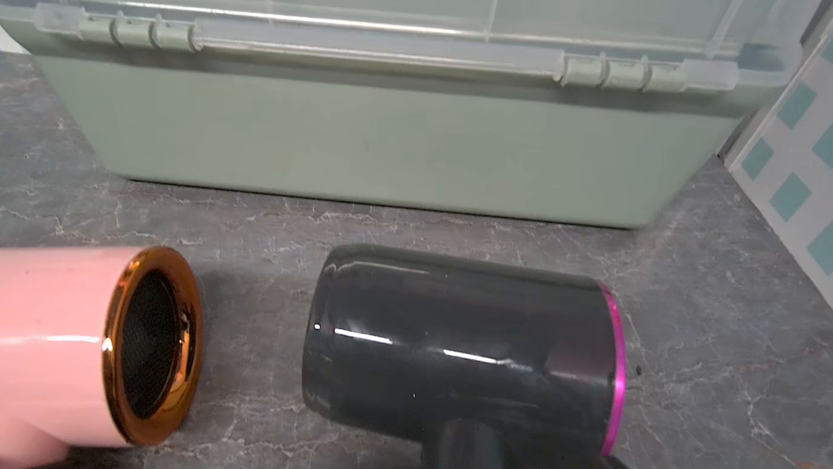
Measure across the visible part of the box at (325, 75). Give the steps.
Actual size ≈ 41.0 cm
Edges: (44, 75), (793, 75)
Apparent size = 793 − 44 = 749 px
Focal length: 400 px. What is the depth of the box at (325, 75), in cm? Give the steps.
Depth = focal length × actual size / apparent size = 400 × 41.0 / 749 = 21.9 cm
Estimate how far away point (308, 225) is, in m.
0.28
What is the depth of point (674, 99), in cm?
21.0
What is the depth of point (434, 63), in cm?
20.2
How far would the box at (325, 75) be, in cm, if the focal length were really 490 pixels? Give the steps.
Depth = focal length × actual size / apparent size = 490 × 41.0 / 749 = 26.8 cm
